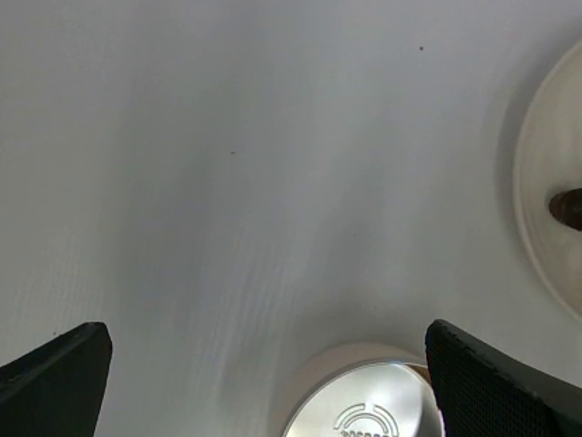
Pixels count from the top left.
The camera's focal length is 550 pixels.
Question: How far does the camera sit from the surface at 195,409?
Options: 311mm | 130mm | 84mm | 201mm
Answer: 311mm

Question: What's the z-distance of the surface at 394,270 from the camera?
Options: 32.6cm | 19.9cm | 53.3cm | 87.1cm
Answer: 32.6cm

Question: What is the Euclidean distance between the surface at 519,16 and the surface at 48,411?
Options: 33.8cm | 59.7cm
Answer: 33.8cm

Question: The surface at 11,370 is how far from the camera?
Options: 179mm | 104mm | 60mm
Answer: 104mm

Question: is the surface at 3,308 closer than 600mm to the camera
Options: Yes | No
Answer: Yes

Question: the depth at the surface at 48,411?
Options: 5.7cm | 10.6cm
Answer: 10.6cm

